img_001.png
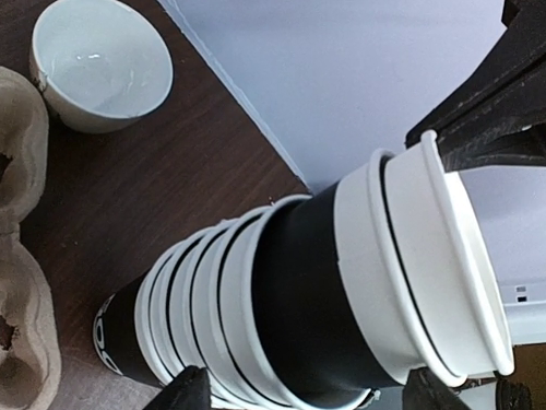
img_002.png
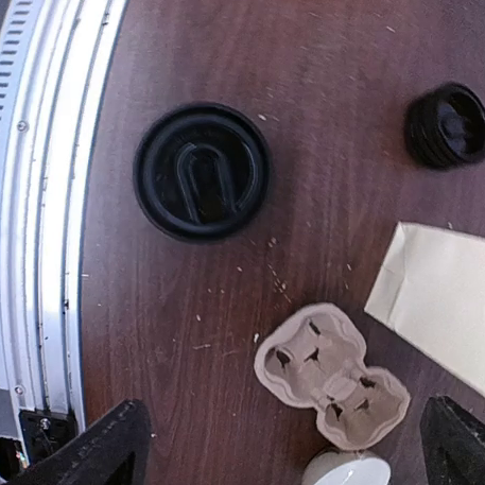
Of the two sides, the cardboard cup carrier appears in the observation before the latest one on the left.
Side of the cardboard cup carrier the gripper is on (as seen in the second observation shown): left
